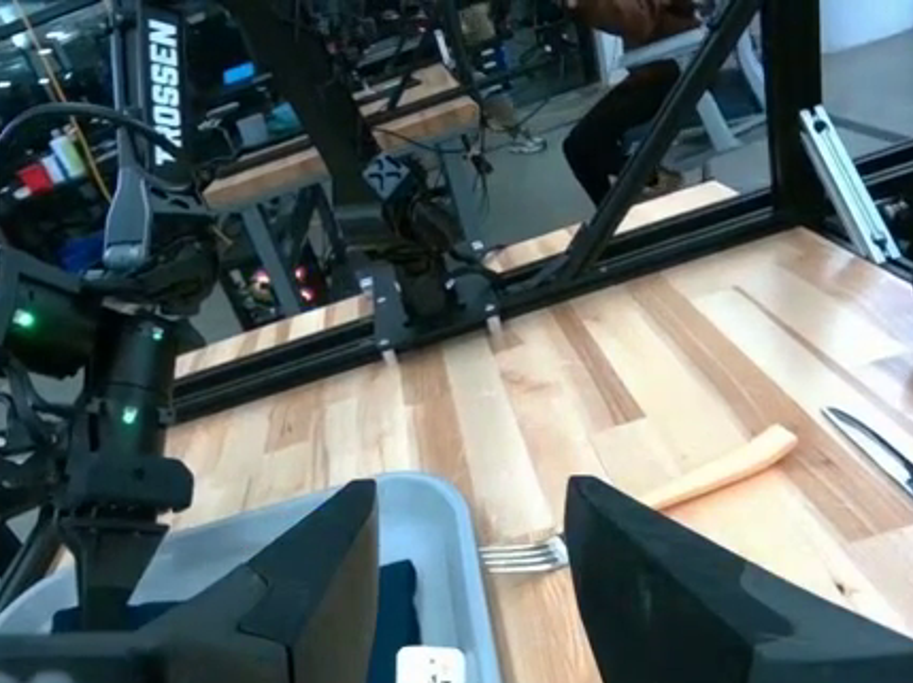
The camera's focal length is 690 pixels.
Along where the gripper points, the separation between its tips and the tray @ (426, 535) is 29.8 centimetres.
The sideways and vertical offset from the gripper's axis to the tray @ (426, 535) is 0.4 centimetres to the left and 19.0 centimetres down.
